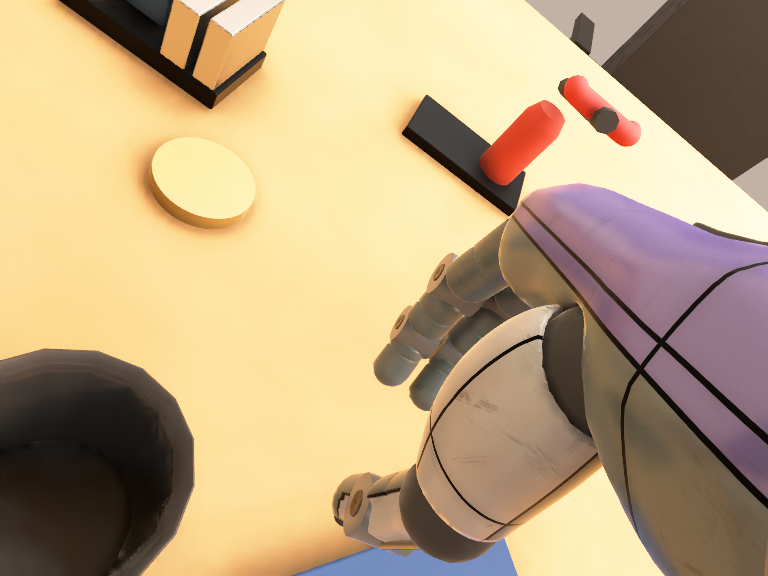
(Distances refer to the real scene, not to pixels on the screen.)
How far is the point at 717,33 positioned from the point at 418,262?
1237 mm

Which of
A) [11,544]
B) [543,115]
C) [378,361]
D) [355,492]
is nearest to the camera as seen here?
[355,492]

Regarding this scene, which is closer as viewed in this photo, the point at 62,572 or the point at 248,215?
the point at 62,572

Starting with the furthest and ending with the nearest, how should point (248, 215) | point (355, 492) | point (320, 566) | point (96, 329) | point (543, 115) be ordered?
point (543, 115) > point (248, 215) > point (96, 329) > point (320, 566) > point (355, 492)

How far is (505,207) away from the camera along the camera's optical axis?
59.2cm

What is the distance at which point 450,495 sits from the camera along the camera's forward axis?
0.330ft

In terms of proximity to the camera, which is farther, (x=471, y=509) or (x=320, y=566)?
(x=320, y=566)

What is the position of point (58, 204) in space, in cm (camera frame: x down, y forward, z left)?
(-5.2, 34.1, 20.4)

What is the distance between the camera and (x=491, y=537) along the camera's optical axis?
4.07 inches

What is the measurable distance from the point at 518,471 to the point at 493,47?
2.728 feet

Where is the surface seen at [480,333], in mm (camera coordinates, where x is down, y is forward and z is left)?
(16, 190, -34)

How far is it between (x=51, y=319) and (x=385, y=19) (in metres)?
0.551

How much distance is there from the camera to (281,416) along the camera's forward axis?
0.347m

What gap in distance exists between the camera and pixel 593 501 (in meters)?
0.451

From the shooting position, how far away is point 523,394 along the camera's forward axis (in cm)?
8.7

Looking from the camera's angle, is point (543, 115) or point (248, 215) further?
point (543, 115)

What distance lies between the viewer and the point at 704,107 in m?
1.395

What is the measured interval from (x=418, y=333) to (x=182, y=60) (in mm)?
351

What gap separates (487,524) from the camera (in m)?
0.100

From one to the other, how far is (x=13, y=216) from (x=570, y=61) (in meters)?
0.908

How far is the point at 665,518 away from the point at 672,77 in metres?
1.584

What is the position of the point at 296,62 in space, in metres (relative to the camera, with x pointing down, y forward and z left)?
(-0.225, 0.542, 0.087)

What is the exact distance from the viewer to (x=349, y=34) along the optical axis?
620mm
